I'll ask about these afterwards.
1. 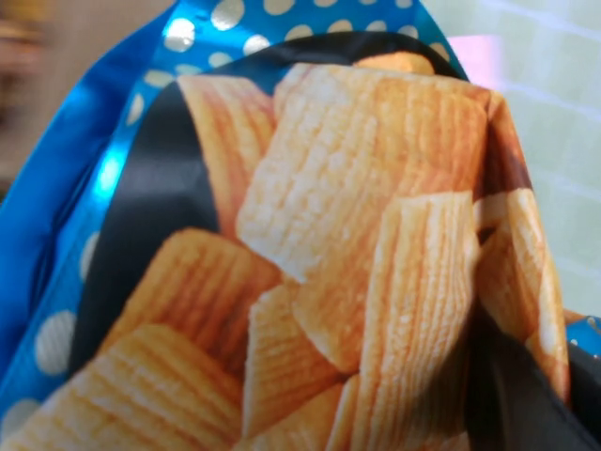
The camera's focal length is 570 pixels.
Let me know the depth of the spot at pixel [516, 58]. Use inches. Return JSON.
{"estimate_in": 17.1}
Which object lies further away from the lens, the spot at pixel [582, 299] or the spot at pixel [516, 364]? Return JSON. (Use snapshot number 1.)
{"estimate": "spot at pixel [582, 299]"}
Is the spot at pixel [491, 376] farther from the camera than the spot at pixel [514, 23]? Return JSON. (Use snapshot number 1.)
{"estimate": false}
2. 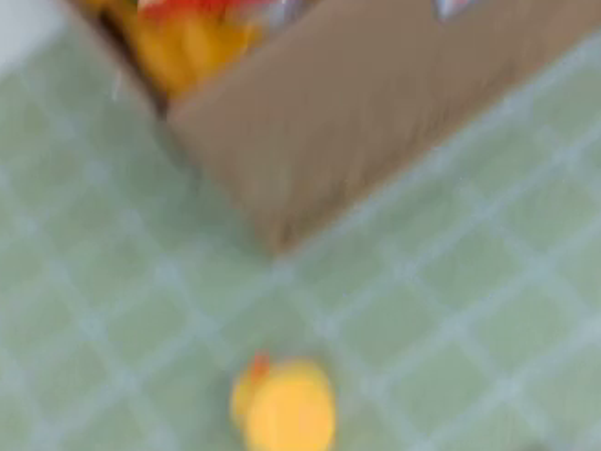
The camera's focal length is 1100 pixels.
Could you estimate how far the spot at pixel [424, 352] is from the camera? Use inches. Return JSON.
{"estimate_in": 19.7}
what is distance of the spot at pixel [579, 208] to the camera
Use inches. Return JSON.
{"estimate_in": 20.2}
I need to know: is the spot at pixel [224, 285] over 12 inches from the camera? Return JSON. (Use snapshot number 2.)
{"estimate": true}
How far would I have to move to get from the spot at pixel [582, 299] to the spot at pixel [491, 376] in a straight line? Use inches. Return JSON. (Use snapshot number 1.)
{"estimate_in": 13.9}
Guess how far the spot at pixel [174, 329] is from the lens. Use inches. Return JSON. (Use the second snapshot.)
{"estimate_in": 21.1}
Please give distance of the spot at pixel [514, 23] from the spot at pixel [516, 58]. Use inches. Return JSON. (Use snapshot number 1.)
{"estimate_in": 1.1}
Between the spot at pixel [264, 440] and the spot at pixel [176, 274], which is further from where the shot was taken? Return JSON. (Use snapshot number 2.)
{"estimate": "spot at pixel [176, 274]"}
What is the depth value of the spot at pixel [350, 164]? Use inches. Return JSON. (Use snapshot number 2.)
{"estimate_in": 19.6}
